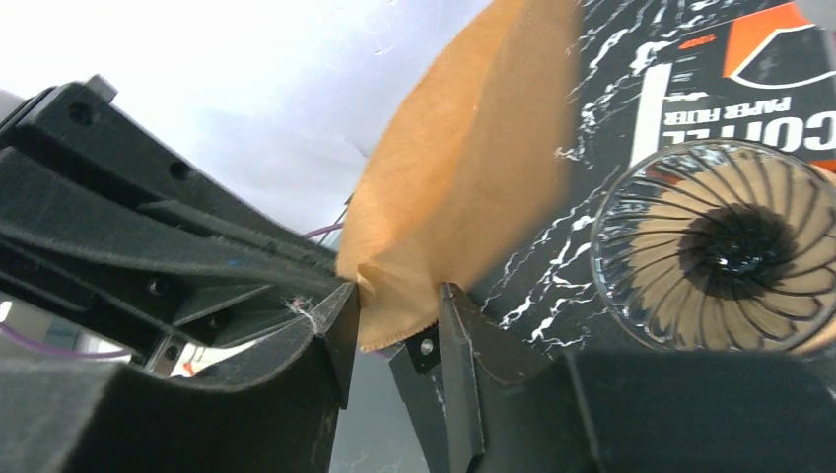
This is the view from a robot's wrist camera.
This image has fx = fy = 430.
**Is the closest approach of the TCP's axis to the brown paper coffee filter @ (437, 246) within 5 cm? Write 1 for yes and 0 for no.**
1

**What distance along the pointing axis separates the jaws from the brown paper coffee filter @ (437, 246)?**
7 mm

